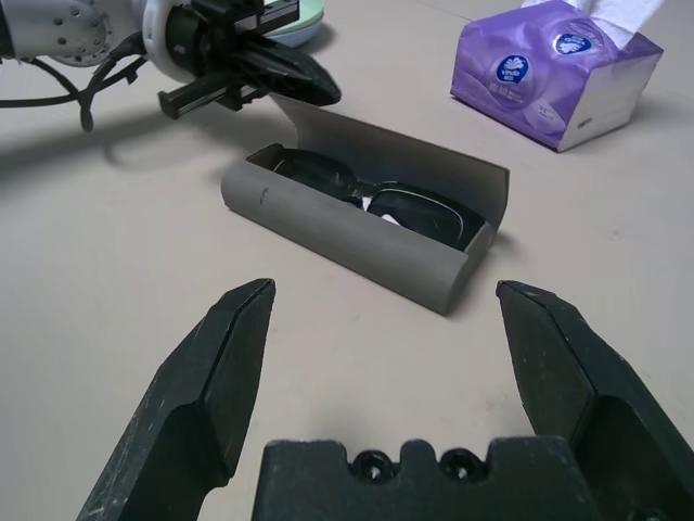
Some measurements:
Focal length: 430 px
The spot at pixel 572,138 is farther from the camera than the spot at pixel 288,317 by 12 cm.
The scene depth at the black sunglasses at pixel 373,200 is 24 cm.
In this image, the depth of the spot at pixel 384,360 is roughly 19 cm.
The camera sees the spot at pixel 121,428 at a depth of 17 cm.
